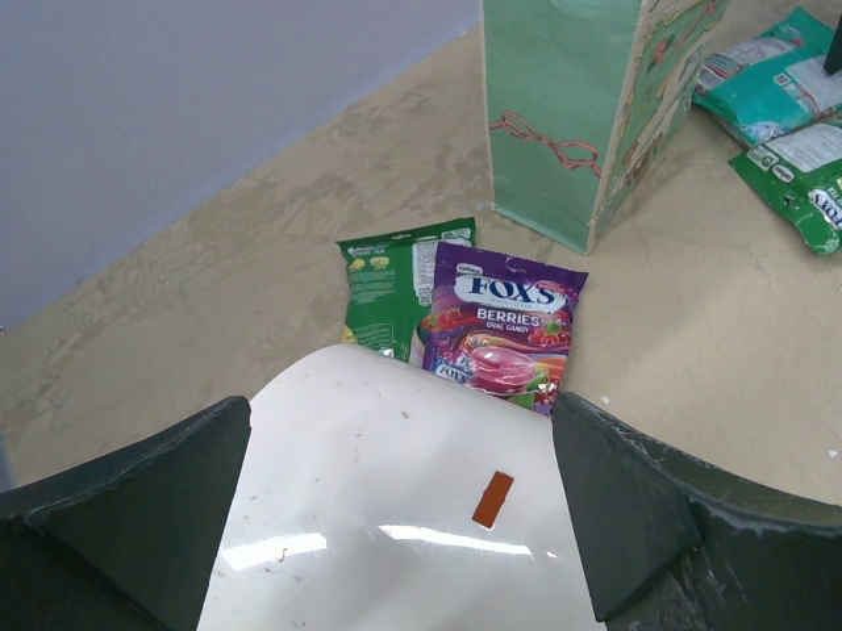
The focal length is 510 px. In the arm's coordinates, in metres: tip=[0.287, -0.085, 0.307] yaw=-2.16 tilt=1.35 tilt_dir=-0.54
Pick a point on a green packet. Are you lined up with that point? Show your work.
Green packet: at (390, 266)
Going straight down, the gripper lands at: (432, 454)
Offset right in the picture ≈ -0.076 m
Offset up in the picture ≈ 0.236 m
Picture right, in the arm's axes = (cos(yaw), sin(yaw)) = (cos(-2.16), sin(-2.16)) = (-0.556, -0.831)
Picture up, in the arm's axes = (-sin(yaw), cos(yaw)) = (0.831, -0.556)
Move = offset right · picture right + offset up · picture up = -0.076 · (-0.556, -0.831) + 0.236 · (0.831, -0.556) = (0.238, -0.068) m
Goal = tip + move = (0.287, -0.085) + (0.238, -0.068) = (0.525, -0.153) m
Length of the move = √(0.238² + (-0.068)²) = 0.248 m
Lined up (within 0.02 m)? 0.248 ≥ 0.02, so no
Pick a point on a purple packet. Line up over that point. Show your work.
Purple packet: at (501, 316)
Going straight down, the gripper lands at: (432, 454)
Offset right in the picture ≈ 0.026 m
Offset up in the picture ≈ 0.166 m
Picture right, in the arm's axes = (cos(yaw), sin(yaw)) = (cos(-2.16), sin(-2.16)) = (-0.556, -0.831)
Picture up, in the arm's axes = (-sin(yaw), cos(yaw)) = (0.831, -0.556)
Move = offset right · picture right + offset up · picture up = 0.026 · (-0.556, -0.831) + 0.166 · (0.831, -0.556) = (0.123, -0.114) m
Goal = tip + move = (0.287, -0.085) + (0.123, -0.114) = (0.410, -0.199) m
Length of the move = √(0.123² + (-0.114)²) = 0.168 m
Already lined up (within 0.02 m)? 0.168 ≥ 0.02, so no
